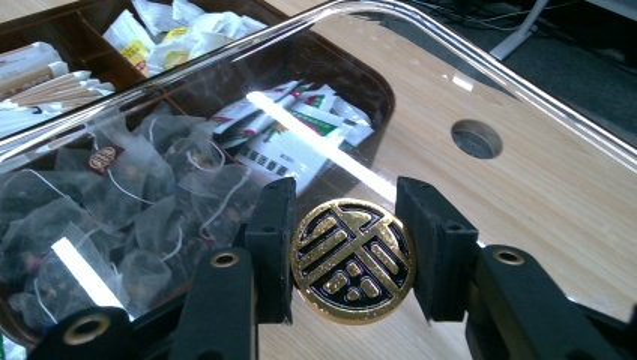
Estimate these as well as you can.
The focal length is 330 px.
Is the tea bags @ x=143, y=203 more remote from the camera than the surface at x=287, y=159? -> no
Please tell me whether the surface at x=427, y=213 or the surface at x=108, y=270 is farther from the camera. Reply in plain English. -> The surface at x=108, y=270 is the more distant one.
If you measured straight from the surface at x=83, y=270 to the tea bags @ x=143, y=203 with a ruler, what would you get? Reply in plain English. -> Around 42 millimeters, point to point.
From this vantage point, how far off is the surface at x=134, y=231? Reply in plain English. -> Roughly 172 millimeters.
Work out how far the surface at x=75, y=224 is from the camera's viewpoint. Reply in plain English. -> 168 millimeters from the camera.
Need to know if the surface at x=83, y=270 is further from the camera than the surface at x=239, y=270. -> yes
